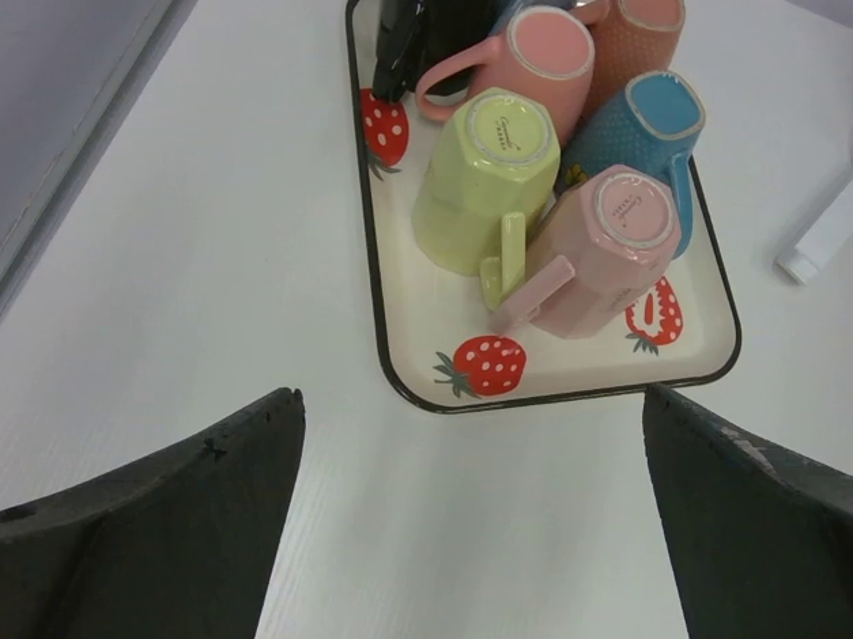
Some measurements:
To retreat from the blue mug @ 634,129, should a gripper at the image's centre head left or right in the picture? left
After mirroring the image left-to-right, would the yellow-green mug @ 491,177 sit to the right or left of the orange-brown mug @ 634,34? right
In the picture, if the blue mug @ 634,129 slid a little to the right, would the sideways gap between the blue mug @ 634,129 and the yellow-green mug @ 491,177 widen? yes
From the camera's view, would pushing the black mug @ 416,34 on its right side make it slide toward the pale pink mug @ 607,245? no
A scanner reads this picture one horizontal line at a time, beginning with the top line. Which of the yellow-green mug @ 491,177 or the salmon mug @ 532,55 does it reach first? the salmon mug
